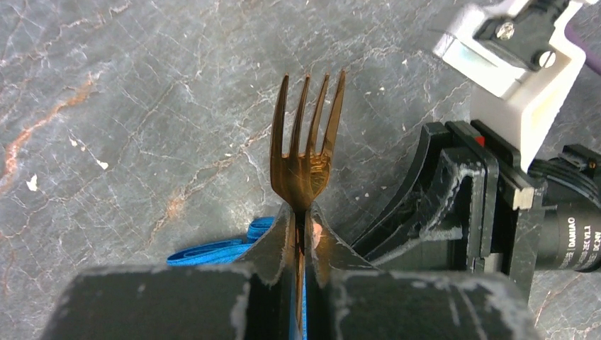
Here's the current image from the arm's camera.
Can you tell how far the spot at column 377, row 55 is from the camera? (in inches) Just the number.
9
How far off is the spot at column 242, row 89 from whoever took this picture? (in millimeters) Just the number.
215
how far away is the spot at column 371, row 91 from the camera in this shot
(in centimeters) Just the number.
22
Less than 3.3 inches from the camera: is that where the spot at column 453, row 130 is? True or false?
False.
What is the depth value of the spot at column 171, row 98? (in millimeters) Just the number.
211
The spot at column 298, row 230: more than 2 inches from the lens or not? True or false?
True.
